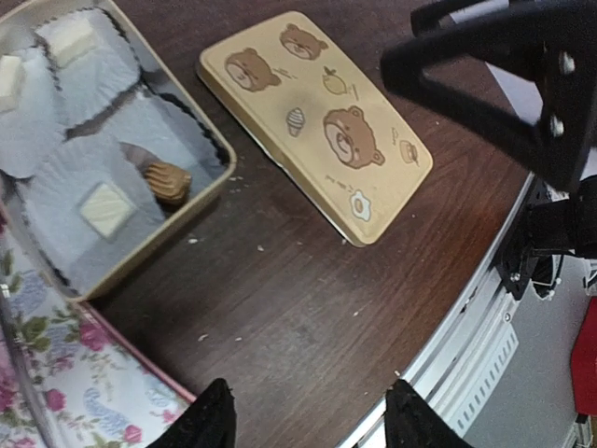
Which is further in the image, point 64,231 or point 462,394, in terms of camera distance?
point 462,394

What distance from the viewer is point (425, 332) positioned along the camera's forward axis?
0.252 metres

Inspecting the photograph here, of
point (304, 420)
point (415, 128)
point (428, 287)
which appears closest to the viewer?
point (304, 420)

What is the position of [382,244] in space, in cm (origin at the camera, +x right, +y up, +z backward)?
(6.1, -0.9, -24.5)

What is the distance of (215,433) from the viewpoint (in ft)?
0.248

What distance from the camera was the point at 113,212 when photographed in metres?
0.156

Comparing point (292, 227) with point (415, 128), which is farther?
point (415, 128)

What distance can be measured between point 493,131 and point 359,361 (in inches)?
7.41

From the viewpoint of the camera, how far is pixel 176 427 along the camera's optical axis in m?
0.063

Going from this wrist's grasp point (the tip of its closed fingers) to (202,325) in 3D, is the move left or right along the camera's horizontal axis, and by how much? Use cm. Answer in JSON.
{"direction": "left", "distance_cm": 6.6}

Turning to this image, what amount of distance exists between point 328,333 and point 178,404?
0.372 feet

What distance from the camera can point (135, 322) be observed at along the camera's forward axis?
167mm

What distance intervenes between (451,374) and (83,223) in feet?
1.060

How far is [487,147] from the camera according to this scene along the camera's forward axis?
33.1cm

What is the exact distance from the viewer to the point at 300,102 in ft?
0.721

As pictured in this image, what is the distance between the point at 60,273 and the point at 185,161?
10.3cm

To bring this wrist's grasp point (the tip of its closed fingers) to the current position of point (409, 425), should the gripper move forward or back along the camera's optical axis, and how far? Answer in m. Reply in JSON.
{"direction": "back", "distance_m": 0.022}

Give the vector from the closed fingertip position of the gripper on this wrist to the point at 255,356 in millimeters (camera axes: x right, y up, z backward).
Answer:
(-35, -27, -100)

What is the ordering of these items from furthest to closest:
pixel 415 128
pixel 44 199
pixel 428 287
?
pixel 415 128 > pixel 428 287 > pixel 44 199

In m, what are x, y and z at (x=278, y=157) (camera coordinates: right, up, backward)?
(-0.019, 0.052, -0.212)

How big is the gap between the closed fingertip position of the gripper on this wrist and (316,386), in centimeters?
12.7

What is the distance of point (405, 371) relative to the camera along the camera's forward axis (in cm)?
23.8

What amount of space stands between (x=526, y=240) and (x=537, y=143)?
0.307m

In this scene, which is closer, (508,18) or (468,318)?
(508,18)

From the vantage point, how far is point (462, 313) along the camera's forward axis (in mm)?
273

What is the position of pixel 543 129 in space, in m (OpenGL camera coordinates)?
(0.079, 0.035, -0.081)
